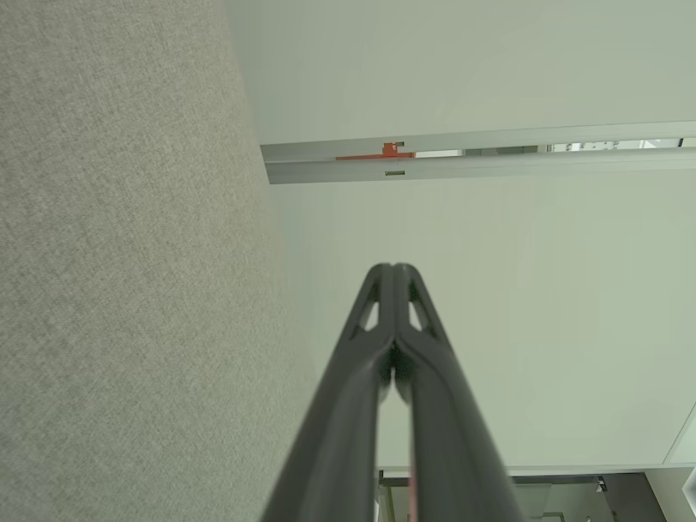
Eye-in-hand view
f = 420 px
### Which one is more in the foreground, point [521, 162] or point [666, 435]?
Point [521, 162]

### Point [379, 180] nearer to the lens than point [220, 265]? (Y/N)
N

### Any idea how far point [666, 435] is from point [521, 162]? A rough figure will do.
35 inches

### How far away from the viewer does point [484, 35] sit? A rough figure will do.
24 inches

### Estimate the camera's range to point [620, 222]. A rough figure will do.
29 inches

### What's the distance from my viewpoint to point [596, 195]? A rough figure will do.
28 inches

